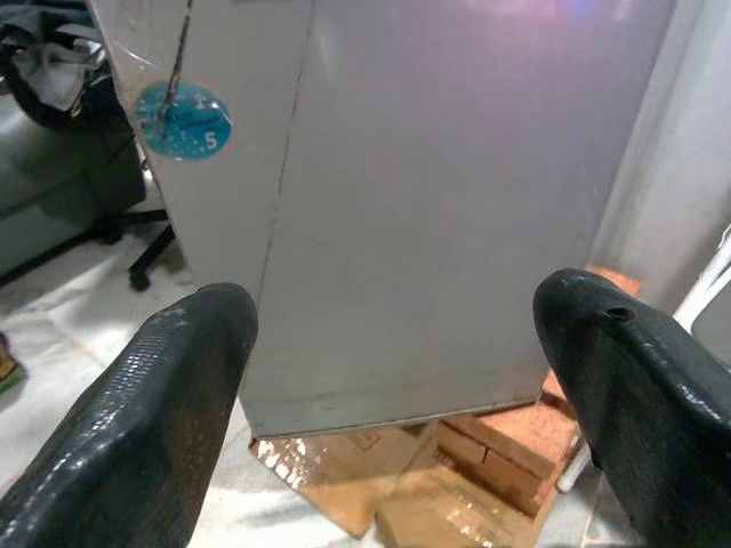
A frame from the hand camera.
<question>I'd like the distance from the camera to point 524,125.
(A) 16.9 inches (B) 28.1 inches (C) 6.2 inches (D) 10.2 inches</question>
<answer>A</answer>
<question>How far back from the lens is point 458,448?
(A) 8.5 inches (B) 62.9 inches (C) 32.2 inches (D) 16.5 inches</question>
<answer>C</answer>
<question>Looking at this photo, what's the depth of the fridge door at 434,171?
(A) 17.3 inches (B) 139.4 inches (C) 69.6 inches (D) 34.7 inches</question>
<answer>A</answer>
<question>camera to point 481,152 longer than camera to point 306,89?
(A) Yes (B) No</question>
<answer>A</answer>
